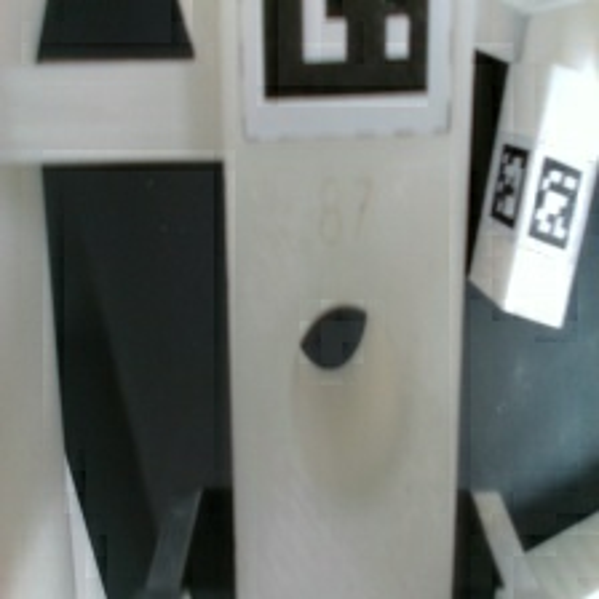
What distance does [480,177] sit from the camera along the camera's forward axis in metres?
0.213

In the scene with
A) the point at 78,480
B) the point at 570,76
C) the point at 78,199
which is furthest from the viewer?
the point at 78,480

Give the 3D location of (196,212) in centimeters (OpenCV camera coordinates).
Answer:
(-5.2, -2.2, 20.3)

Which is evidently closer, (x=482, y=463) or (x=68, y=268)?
(x=68, y=268)

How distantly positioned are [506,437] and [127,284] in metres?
0.207

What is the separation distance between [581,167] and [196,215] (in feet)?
0.564

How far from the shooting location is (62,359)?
0.688ft

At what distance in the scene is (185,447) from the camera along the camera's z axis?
0.726ft

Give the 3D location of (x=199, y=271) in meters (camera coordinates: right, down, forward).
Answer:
(-0.051, -0.006, 0.208)

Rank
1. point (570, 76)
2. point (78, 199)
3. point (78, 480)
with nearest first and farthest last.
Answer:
point (570, 76) < point (78, 199) < point (78, 480)

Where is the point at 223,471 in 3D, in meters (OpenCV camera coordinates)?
(-0.043, 0.053, 0.225)

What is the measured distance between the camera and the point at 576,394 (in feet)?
0.774

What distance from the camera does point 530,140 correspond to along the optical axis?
0.599 feet

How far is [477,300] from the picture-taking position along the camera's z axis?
0.733 feet

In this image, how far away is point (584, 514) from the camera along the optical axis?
247 mm

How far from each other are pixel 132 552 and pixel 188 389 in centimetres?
6.2

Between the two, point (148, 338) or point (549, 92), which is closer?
point (549, 92)

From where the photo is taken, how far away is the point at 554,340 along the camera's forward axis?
0.230 m

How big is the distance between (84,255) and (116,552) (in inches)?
3.61

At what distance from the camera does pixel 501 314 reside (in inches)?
8.88

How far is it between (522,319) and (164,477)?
0.196 metres

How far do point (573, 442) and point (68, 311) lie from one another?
0.273 meters
